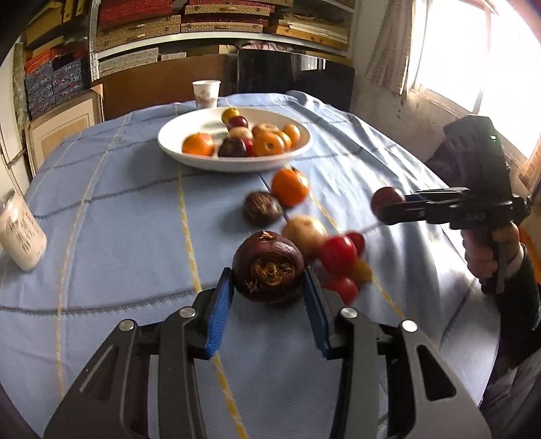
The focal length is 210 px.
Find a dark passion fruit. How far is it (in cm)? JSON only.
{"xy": [263, 208], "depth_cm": 20.5}
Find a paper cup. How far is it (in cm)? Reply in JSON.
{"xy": [206, 93], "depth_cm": 43.1}
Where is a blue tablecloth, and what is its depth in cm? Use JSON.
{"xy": [118, 220], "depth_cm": 19.9}
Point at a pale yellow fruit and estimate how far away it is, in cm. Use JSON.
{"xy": [304, 234], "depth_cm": 17.1}
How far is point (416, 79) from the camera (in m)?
0.97
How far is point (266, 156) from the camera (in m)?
0.26
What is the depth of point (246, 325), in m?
0.14
